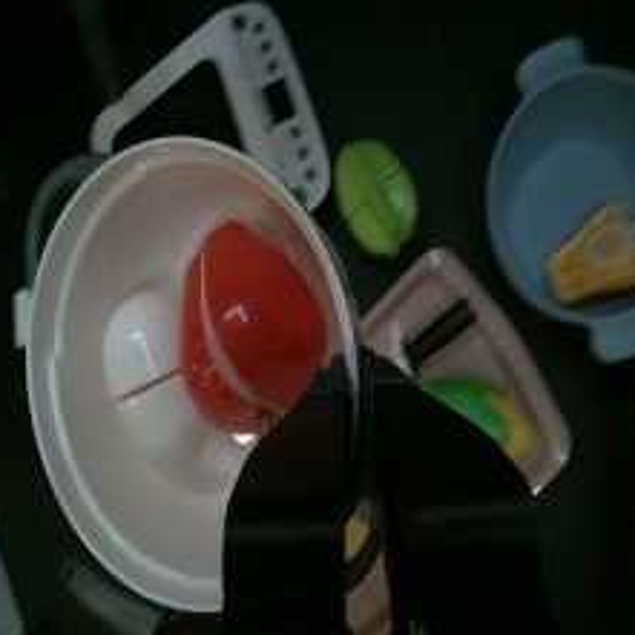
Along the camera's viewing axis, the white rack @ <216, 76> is 0.38 m out.
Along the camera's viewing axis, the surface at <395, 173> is 0.33 m out.
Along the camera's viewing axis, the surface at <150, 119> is 0.40 m out.
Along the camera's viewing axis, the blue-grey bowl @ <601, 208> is 0.30 m out.
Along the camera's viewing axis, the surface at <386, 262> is 0.35 m out.
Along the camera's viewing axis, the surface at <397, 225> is 0.32 m out.
